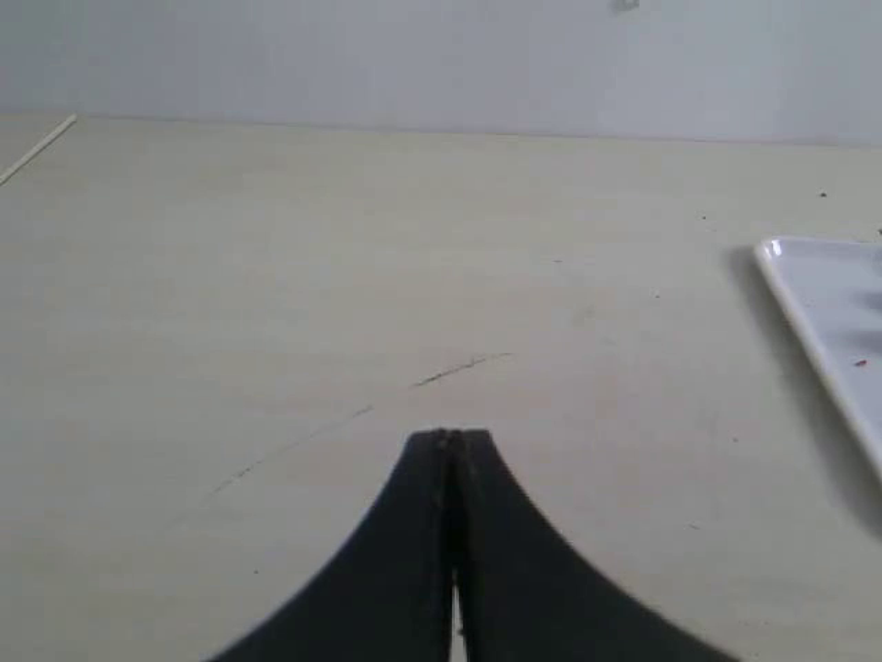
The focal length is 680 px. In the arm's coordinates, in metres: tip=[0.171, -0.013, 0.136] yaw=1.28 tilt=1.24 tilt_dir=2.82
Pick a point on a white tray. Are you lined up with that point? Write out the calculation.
White tray: at (824, 283)
Where the gripper would land if lowered vertically: below the picture
Error right in the picture ≈ 0.276 m
Error up in the picture ≈ 0.296 m
Picture right, in the arm's axes = (cos(yaw), sin(yaw)) = (cos(1.28), sin(1.28)) = (0.287, 0.958)
Picture up, in the arm's axes = (-sin(yaw), cos(yaw)) = (-0.958, 0.287)
Move = error right · picture right + error up · picture up = 0.276 · (0.287, 0.958) + 0.296 · (-0.958, 0.287) = (-0.204, 0.349) m
Target = tip + move = (0.171, -0.013) + (-0.204, 0.349) = (-0.033, 0.336) m
Distance to move = √((-0.204)² + 0.349²) = 0.404 m
Lined up (within 0.02 m)? 0.404 ≥ 0.02, so no
